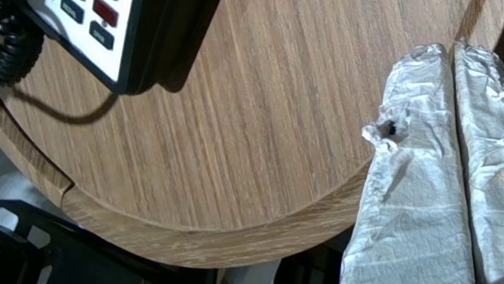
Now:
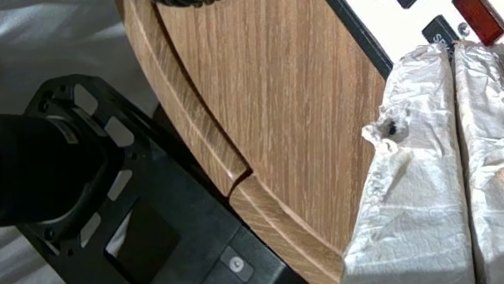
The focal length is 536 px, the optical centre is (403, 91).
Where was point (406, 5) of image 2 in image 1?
[84, 23]
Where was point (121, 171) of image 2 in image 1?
[42, 268]
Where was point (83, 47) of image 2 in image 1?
[6, 180]
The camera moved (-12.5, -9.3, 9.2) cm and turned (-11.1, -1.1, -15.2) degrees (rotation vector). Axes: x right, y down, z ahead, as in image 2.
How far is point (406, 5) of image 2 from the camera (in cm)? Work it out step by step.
Same point in image 1: (84, 23)
Lens distortion: small
Corrected for the turn = (84, 23) rotated by (11.1, 1.1, 15.2) degrees = (123, -170)
Shift in x = 123 - 406 = -283 px
Pixels from centre = 123 - 403 = -280 px
Depth = (focal length * move right - pixels from centre * move ahead) / shift = (536 * (-12.5) - (-280) * 9.2) / (-283) = (-6700 - (-2576)) / (-283) = -4124 / (-283) = 14.6 cm
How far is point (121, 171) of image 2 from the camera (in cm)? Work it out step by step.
Same point in image 1: (42, 268)
Lens distortion: too large to triangulate
Depth by eye ≈ 44.7 cm
